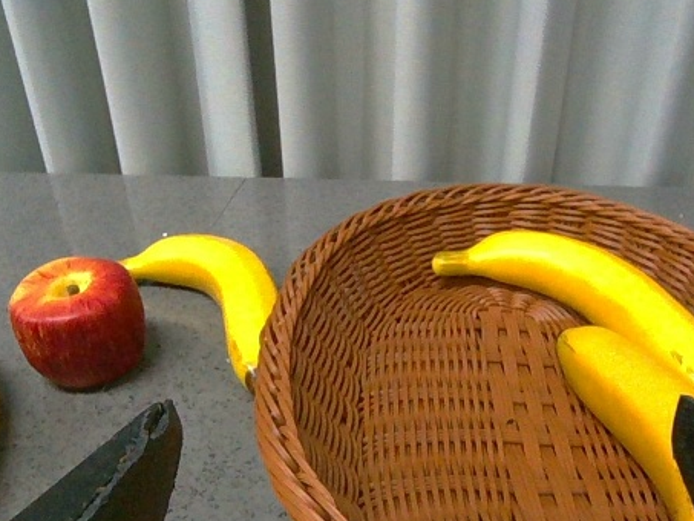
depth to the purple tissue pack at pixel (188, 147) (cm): can't see any purple tissue pack
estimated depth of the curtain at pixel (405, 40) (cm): 57.9
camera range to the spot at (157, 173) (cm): 67.3
